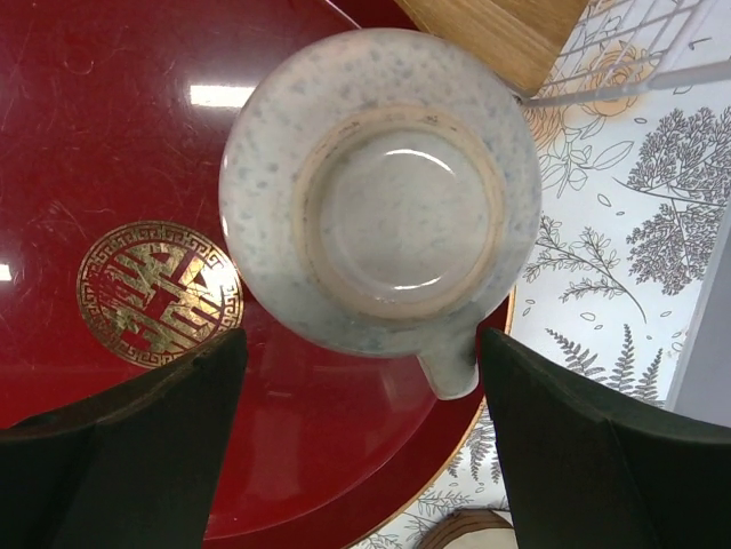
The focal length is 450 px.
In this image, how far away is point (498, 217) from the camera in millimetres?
113

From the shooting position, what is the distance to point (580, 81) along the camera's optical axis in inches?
7.43

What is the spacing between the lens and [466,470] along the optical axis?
0.826 feet

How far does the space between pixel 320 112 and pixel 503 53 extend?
0.107m

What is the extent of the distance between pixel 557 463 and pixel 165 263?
0.549 ft

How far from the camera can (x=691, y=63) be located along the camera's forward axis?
7.62 inches

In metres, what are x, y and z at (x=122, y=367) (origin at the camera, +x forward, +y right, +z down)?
(0.205, -0.112, 0.041)

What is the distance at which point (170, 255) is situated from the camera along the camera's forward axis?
0.626ft

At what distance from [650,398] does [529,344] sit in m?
0.085

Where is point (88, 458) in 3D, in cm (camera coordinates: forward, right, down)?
(6.5, -4.1, 2.6)

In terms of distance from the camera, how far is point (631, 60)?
7.44 inches

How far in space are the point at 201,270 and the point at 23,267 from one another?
7.3 cm

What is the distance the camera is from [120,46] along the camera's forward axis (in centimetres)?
16.5

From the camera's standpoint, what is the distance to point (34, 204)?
7.02 inches

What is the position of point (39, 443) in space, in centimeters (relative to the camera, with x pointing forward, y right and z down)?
(5.6, -4.1, 2.1)

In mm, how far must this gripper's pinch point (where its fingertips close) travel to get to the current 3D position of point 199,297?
88

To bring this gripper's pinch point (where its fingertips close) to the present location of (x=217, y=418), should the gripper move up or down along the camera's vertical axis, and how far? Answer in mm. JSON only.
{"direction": "down", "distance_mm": 18}

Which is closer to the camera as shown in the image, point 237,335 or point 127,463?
point 127,463

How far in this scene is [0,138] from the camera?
0.556 ft

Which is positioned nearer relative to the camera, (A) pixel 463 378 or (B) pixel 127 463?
(B) pixel 127 463

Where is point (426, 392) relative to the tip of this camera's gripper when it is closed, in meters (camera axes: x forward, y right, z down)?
(0.078, 0.032, 0.038)

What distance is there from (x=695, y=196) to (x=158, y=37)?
9.67 inches

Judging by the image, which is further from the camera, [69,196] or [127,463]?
[69,196]

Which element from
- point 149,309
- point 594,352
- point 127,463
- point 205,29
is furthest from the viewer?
point 594,352

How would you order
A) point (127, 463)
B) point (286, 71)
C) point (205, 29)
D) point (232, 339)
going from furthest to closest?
point (205, 29) → point (232, 339) → point (286, 71) → point (127, 463)

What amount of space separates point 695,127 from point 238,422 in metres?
0.256

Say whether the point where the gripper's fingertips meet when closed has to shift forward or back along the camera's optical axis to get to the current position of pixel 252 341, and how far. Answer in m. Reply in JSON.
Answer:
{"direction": "forward", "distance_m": 0.059}
